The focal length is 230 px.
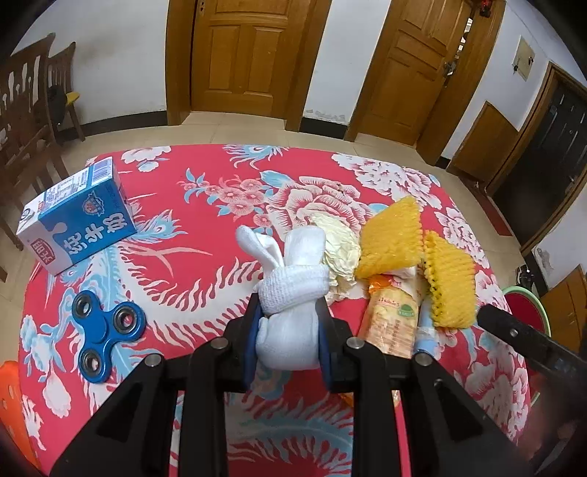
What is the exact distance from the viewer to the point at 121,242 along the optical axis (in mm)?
159

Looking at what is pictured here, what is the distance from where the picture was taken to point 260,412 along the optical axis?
4.31 inches

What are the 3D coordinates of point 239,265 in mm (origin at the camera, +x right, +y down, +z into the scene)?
(-40, 18, 170)

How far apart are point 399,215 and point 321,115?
1.547 meters

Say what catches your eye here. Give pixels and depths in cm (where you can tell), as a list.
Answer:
- white rolled sock [290, 290]: 9.6 cm
- blue fidget spinner [105, 330]
- crumpled cream wrapper [341, 253]: 14.5 cm
- blue milk carton [77, 217]
- orange snack packet [393, 323]: 13.8 cm
- red floral tablecloth [206, 206]: 20.1 cm

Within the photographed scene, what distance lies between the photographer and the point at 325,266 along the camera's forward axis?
0.355ft

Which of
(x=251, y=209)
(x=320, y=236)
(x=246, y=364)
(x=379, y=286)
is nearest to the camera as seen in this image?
(x=246, y=364)

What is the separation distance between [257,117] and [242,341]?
5.945 feet

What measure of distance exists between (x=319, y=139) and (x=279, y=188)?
1449 millimetres

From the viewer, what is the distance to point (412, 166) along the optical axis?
160.6 cm

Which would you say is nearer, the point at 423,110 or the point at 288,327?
the point at 288,327

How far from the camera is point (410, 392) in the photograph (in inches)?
2.23

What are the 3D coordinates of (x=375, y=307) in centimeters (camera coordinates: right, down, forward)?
(5.9, 4.5, 14.6)

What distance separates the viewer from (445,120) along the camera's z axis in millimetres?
1446

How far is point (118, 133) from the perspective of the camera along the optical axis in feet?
4.026

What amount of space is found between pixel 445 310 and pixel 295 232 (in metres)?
0.131

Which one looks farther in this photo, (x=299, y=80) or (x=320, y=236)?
(x=299, y=80)

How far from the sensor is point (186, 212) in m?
0.192
